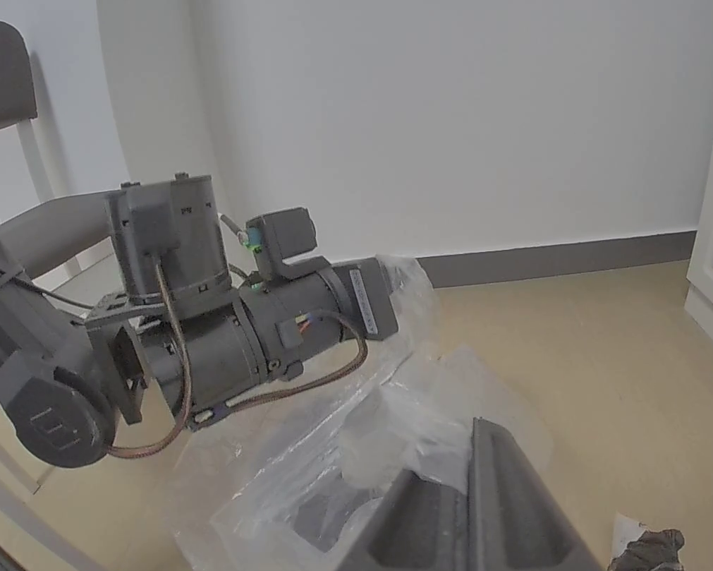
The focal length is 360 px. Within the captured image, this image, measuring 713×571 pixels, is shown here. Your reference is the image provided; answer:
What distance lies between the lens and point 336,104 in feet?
2.416

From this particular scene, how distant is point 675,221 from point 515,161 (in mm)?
485

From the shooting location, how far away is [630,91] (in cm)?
57.2

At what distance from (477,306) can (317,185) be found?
1.545 feet

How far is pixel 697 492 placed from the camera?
13.24 inches

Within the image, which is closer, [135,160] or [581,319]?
[135,160]

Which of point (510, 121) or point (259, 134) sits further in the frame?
point (259, 134)

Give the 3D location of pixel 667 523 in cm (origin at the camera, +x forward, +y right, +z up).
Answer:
(32.9, 37.7, -33.8)

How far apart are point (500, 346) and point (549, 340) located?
0.342ft

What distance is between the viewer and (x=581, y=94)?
1.991 feet

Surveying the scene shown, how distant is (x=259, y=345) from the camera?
0.697 feet

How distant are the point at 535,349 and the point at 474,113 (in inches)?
20.07

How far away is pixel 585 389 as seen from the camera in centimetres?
55.7

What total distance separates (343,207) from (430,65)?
0.374 m

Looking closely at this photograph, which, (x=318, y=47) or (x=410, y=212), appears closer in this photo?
(x=318, y=47)

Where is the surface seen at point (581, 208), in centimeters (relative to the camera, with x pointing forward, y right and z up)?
(74.2, 52.6, 17.6)

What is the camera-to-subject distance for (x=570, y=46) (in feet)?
1.841

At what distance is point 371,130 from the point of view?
75.3 cm

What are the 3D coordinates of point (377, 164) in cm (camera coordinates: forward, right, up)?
(79.1, 4.0, 26.4)

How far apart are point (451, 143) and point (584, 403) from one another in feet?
1.908

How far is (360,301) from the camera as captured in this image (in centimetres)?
22.8
